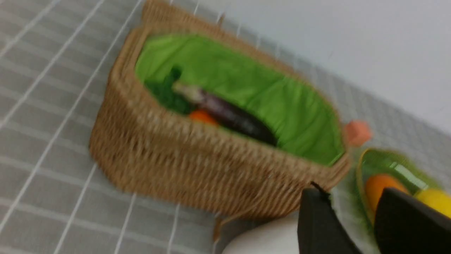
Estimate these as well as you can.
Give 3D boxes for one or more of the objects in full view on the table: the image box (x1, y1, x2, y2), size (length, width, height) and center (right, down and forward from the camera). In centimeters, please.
1. wicker basket: [90, 17, 350, 219], [24.5, 15.6, 12.8], [-1.1, 0.1, 37.0] cm

